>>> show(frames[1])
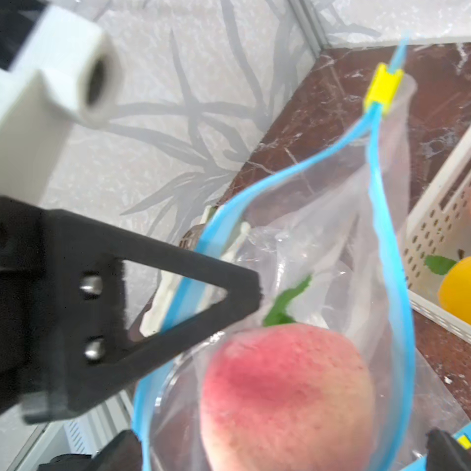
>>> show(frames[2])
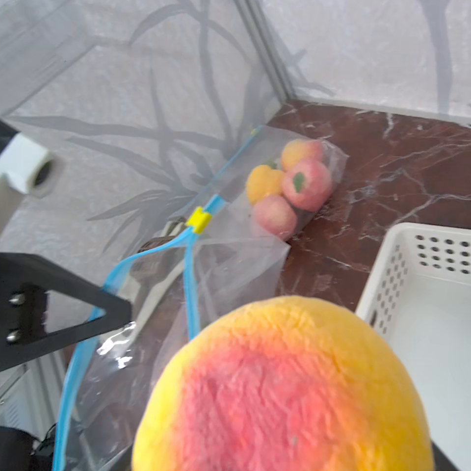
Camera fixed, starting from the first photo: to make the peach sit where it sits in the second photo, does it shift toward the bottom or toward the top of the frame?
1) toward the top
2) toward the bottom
1
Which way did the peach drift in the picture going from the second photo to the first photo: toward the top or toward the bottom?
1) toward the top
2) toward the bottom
2
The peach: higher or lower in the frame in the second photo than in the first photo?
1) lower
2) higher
2
